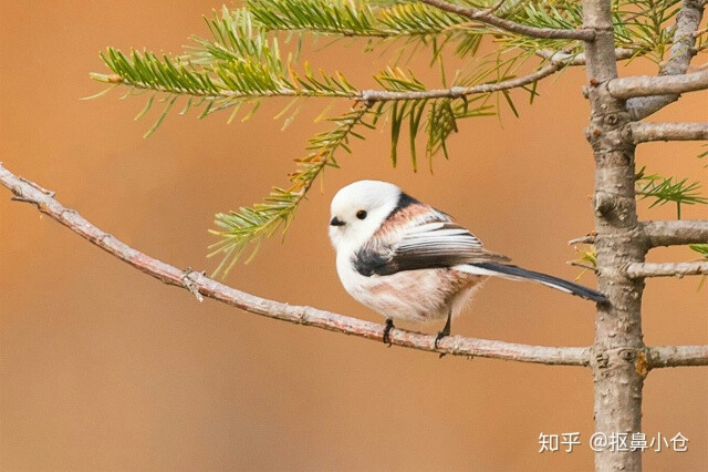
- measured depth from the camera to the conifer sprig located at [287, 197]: 0.558 metres.
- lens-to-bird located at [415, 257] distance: 0.628 metres.
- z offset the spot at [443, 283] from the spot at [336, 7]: 0.098 metres.
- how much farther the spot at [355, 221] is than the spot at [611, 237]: 0.160 metres.
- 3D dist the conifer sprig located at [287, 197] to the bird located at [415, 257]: 0.094 metres.
